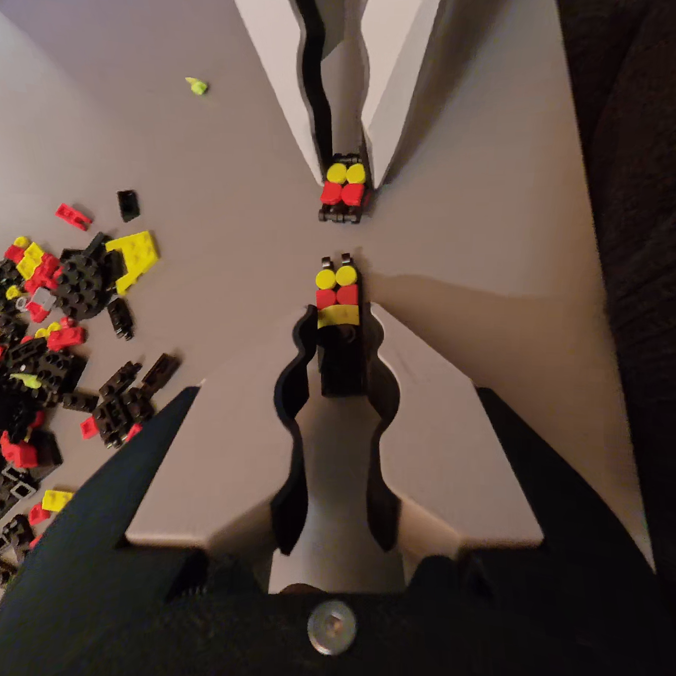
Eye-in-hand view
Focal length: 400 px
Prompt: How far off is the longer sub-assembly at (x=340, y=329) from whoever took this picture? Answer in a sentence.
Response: The picture puts the longer sub-assembly at (x=340, y=329) at a depth of 148 millimetres.

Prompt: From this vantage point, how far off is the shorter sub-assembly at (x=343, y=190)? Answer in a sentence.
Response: The shorter sub-assembly at (x=343, y=190) is at a depth of 156 millimetres.

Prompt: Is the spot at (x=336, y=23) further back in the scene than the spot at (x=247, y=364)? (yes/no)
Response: yes

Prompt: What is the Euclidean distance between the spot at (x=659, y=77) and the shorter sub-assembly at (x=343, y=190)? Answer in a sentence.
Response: As the crow flies, the spot at (x=659, y=77) to the shorter sub-assembly at (x=343, y=190) is 98 millimetres.

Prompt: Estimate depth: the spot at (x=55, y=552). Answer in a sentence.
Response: Seen from the camera, the spot at (x=55, y=552) lies at a depth of 61 millimetres.

